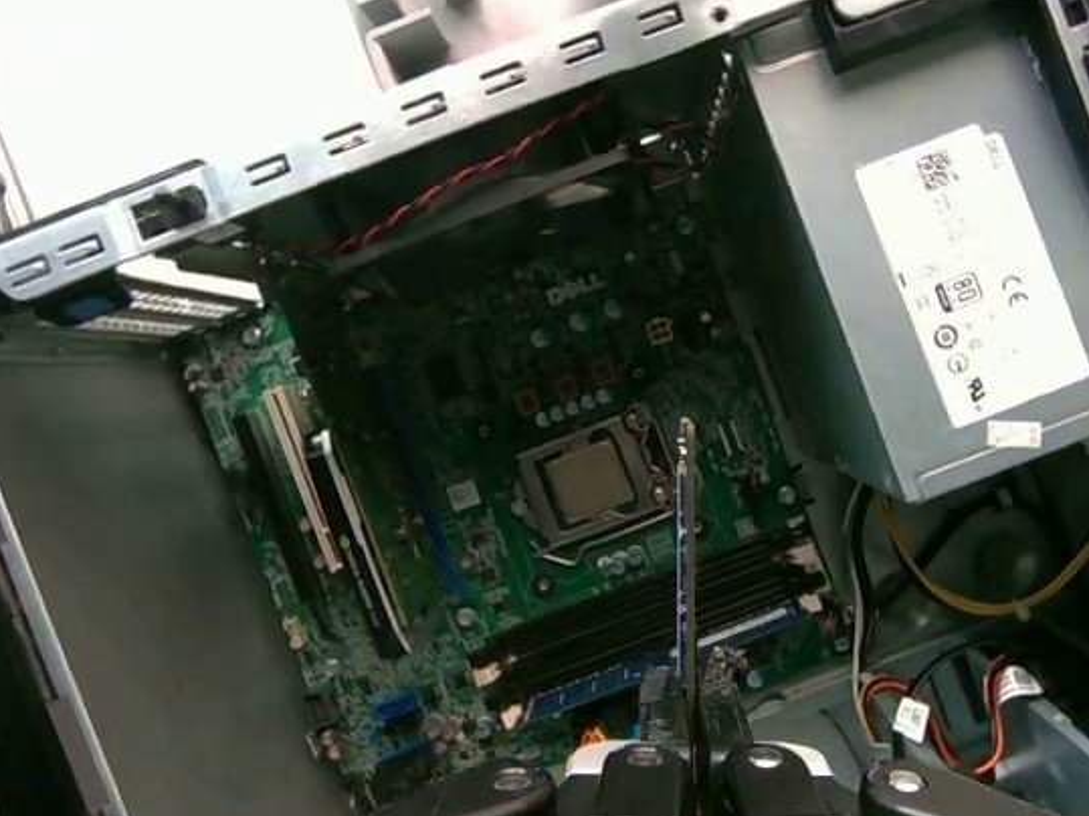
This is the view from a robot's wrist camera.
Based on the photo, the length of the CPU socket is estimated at 7 cm.
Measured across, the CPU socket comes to 5 cm.
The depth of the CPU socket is 36 cm.
